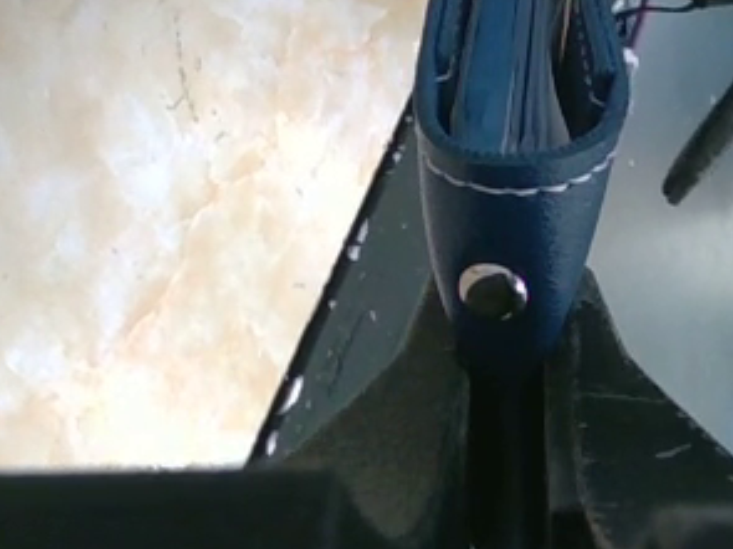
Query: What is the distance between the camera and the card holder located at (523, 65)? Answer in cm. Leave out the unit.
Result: 12
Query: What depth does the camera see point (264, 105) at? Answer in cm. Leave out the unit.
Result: 36
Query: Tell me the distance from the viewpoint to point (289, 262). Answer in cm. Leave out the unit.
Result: 38
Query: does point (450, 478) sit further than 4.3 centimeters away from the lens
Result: Yes.
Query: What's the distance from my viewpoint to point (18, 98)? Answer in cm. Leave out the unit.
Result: 29
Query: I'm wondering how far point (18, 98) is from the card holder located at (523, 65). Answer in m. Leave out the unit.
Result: 0.20
